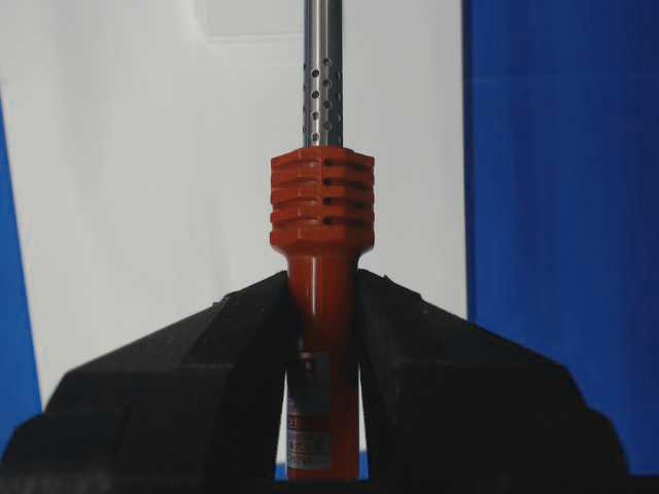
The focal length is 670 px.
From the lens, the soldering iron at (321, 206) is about 140 mm away.
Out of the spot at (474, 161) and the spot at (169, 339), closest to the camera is the spot at (169, 339).
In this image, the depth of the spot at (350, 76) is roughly 340 mm.
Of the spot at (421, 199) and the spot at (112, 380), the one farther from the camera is the spot at (421, 199).
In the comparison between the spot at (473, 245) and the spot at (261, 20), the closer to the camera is the spot at (261, 20).
